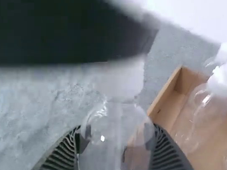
please estimate depth for pixel (100, 130)
Measure in cm.
=> About 10.7 cm.
Tell me the distance between the camera and pixel (155, 36). Measure in cm.
=> About 42.1 cm.
Give the 3D distance separating pixel (93, 146) and pixel (24, 145). Measure in cm.
=> About 17.9 cm.
Pixel (89, 83) or pixel (24, 145): which one is nearer the camera?
=> Pixel (24, 145).
Please tell me the depth of pixel (93, 146) as seen from the camera. Measure in cm.
=> About 10.3 cm.
Say whether pixel (208, 13) is located less than 100 cm from the camera that shot this.
=> Yes.
How far does pixel (211, 134) lie from the point of view of this shot? Measure in cm.
=> About 26.0 cm.
Quick check: how far is pixel (100, 130) from pixel (208, 13)? Measure in cm.
=> About 41.9 cm.
